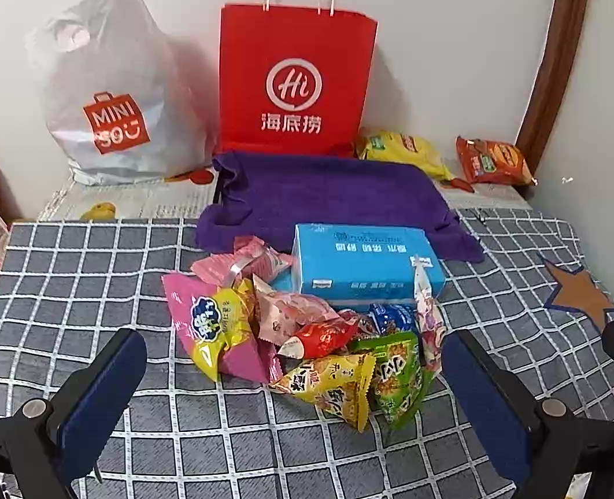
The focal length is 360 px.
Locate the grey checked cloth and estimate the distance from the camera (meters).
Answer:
[244, 465], 0.243 meters

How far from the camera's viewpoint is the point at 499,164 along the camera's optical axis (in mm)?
665

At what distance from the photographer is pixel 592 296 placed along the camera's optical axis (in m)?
0.426

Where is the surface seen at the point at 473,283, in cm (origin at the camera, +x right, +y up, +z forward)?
(22.0, -4.7, 43.5)

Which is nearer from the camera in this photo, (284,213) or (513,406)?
(513,406)

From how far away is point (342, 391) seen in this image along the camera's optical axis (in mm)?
265

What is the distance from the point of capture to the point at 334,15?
42.7 centimetres

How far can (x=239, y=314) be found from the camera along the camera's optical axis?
28.8 cm

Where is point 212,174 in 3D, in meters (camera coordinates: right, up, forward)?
(-0.158, 0.125, 0.571)

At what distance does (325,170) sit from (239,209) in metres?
0.176

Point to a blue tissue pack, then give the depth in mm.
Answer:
(363, 261), 361 mm

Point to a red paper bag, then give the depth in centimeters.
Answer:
[296,83], 49.9 centimeters

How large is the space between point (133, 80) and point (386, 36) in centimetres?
44.5

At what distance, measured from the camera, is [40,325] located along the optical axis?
297mm

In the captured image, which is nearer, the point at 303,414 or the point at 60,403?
the point at 60,403

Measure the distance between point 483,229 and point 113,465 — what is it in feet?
1.886

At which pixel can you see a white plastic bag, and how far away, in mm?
(116,102), 422 mm

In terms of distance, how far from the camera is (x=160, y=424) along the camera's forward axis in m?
0.257

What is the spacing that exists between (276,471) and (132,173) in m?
0.478

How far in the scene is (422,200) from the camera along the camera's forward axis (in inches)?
21.30

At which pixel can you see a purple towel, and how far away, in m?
[330, 199], 0.541 m

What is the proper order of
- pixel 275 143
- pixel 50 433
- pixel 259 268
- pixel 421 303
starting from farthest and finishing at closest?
pixel 275 143, pixel 259 268, pixel 421 303, pixel 50 433
